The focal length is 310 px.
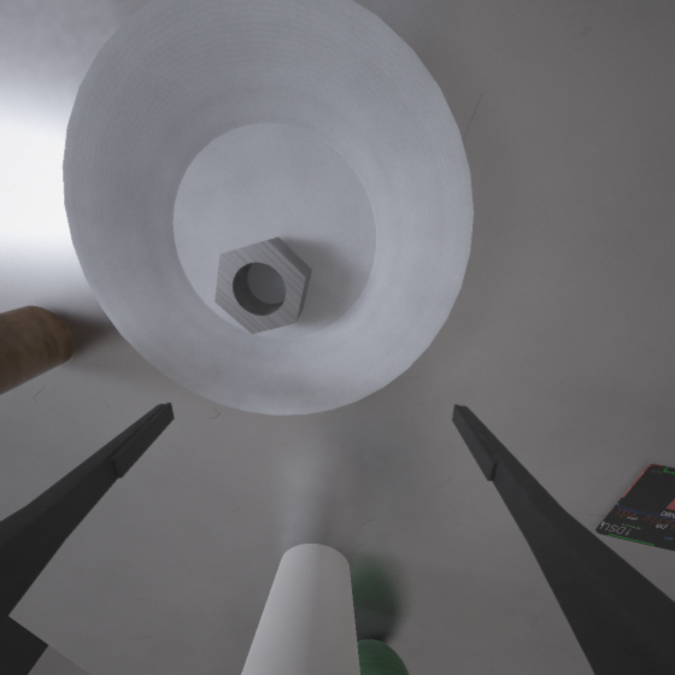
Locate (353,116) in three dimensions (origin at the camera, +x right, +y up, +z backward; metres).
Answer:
(0.005, 0.074, -0.103)

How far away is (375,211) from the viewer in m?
0.118

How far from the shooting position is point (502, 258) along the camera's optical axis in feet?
0.414

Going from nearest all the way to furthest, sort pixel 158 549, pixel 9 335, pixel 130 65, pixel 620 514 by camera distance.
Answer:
1. pixel 130 65
2. pixel 9 335
3. pixel 620 514
4. pixel 158 549

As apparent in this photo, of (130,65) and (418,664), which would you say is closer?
(130,65)

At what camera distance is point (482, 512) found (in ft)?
0.586

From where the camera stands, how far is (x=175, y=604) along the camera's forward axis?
0.755ft

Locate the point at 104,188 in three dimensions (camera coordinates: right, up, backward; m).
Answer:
(-0.085, 0.054, -0.112)

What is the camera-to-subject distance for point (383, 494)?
0.583 feet

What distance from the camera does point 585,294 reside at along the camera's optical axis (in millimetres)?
130

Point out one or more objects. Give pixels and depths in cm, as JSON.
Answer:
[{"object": "plate", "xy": [258, 163], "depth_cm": 11.5}, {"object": "cup", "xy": [307, 617], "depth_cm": 15.6}, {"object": "nut", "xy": [241, 294], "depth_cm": 12.3}]

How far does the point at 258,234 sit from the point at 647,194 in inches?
5.85

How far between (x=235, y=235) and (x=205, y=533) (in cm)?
18.9

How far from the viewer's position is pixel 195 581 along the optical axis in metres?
0.218

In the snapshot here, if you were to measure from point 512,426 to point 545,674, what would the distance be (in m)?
0.240

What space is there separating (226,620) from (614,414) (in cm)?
29.5

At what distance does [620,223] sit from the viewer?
0.119m

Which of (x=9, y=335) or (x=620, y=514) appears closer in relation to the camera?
(x=9, y=335)
